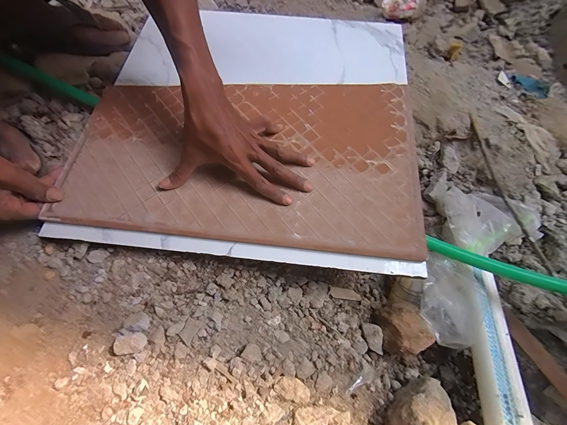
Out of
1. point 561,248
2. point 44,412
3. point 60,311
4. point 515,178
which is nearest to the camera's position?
point 44,412

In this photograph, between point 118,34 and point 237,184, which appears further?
point 118,34

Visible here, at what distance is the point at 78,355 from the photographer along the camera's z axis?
317 millimetres

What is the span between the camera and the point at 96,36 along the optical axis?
51.0 centimetres

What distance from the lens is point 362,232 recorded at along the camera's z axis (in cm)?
35.4

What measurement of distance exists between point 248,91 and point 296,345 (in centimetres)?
38.9

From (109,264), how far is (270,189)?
236 mm

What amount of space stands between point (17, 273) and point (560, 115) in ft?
3.121

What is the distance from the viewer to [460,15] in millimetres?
726

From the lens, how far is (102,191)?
376 mm

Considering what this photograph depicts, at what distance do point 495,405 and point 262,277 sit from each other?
32.3 centimetres

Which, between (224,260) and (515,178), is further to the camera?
(515,178)

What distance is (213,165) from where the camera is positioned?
1.291 feet

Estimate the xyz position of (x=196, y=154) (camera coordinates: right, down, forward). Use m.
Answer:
(-0.110, -0.074, 0.351)

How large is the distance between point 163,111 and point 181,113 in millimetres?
31

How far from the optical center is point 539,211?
1.594 ft

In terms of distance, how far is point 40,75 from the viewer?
473mm

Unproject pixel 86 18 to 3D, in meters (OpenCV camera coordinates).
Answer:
(-0.357, -0.351, 0.504)

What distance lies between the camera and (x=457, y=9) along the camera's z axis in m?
0.729

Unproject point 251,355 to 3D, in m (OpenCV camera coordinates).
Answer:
(-0.039, 0.172, 0.334)

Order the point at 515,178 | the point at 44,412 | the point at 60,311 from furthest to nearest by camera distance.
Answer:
the point at 515,178, the point at 60,311, the point at 44,412

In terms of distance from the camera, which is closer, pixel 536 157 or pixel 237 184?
pixel 237 184

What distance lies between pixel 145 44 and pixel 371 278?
58.2cm
